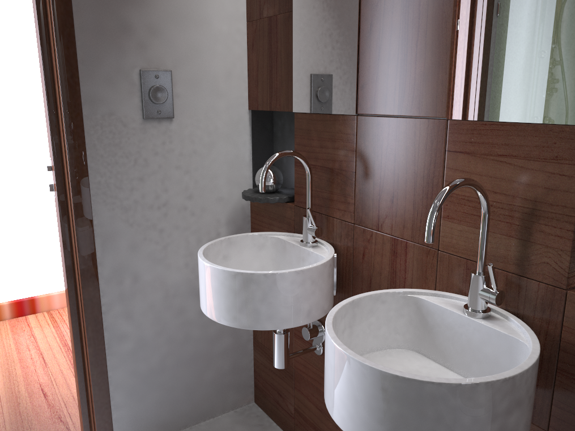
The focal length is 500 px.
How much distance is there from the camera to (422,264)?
1289 millimetres

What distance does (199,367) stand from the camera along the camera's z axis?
2.03 metres

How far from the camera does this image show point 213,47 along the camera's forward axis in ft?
5.93

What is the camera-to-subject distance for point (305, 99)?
1.61 metres

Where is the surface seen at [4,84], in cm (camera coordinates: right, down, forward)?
(-159, -74, 283)

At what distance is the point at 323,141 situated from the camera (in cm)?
157

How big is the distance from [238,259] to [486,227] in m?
0.89

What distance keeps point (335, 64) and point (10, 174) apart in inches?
90.2

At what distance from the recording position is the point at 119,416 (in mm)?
1882

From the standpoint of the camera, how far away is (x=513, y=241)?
1.06 m

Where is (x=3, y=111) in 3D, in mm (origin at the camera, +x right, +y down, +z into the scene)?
(-1611, -591, 2847)

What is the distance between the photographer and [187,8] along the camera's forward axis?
1.73 meters

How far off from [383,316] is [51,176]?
99.5 inches

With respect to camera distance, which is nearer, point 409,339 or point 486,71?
point 486,71

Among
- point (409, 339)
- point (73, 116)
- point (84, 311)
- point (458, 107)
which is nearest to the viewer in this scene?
point (458, 107)

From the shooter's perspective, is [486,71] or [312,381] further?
[312,381]

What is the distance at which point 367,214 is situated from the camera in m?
1.44

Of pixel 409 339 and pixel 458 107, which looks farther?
pixel 409 339

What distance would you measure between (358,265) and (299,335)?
0.47 metres

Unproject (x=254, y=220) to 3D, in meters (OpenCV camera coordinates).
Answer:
(-0.13, 0.02, 2.01)

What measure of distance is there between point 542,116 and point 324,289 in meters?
0.73

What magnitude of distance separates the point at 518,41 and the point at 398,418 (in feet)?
2.47

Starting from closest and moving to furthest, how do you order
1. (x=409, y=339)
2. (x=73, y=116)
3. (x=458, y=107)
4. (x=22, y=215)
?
(x=458, y=107)
(x=409, y=339)
(x=73, y=116)
(x=22, y=215)
